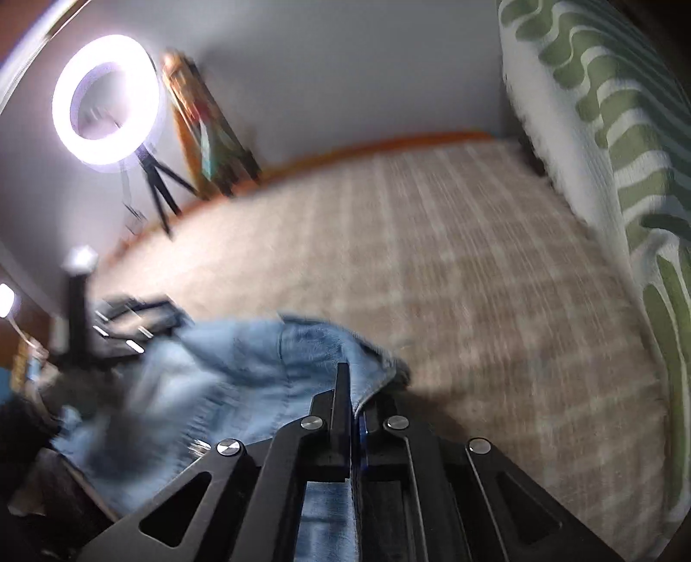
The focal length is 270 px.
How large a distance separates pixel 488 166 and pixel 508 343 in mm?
257

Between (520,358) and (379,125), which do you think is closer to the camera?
(520,358)

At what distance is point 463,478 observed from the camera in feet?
0.181

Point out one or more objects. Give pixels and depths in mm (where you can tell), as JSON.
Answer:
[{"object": "ring light", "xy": [108, 104]}, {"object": "pants", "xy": [259, 359], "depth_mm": 171}]

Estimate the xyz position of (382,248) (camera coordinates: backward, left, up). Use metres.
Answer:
(-0.255, -0.035, 0.046)

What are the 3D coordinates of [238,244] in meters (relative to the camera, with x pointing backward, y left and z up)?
(-0.338, 0.148, 0.069)

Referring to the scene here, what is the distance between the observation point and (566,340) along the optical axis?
14.8 centimetres

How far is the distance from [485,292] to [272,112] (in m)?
0.455

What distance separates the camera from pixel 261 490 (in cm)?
4.7

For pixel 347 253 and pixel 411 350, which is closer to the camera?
pixel 411 350

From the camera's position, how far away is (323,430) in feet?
0.239

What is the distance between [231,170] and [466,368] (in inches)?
19.64

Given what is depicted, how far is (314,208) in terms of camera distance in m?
0.335

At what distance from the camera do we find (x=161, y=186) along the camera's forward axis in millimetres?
433

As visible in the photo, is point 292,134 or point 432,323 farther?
point 292,134

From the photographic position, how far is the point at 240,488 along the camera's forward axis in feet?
0.173

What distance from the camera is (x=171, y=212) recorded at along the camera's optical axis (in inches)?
20.24

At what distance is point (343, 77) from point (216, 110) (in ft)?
0.728
